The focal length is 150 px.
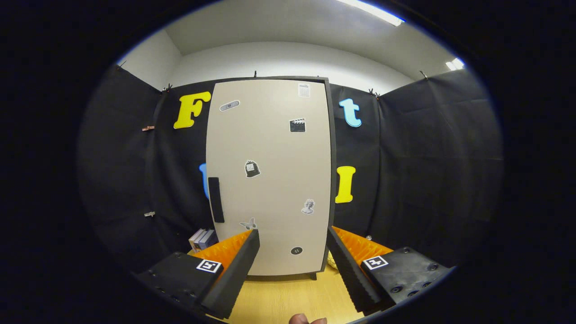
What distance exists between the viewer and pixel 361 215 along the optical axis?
110.8 centimetres

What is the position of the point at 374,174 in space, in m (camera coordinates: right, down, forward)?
(0.695, 0.063, 1.099)

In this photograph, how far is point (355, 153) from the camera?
1.066 m

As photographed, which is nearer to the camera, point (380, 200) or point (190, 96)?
point (190, 96)

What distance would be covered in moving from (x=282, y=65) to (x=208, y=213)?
1.346m

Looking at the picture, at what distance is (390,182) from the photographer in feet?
3.230

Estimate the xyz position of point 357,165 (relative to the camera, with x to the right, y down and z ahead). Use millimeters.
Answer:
(510, -22, 1072)

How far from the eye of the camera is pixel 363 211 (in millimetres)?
1108

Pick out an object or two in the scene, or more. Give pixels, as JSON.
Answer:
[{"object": "wooden floor", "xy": [288, 299]}, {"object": "dark handle", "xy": [215, 200]}]

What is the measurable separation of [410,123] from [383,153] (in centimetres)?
39.0

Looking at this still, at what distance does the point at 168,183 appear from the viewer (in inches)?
26.76

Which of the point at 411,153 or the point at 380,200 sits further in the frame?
the point at 380,200

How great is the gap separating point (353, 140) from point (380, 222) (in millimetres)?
831

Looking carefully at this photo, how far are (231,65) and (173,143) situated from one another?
802 mm

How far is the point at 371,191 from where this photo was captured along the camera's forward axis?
3.625 feet

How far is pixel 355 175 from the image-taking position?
1075 mm

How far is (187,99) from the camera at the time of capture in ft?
2.263
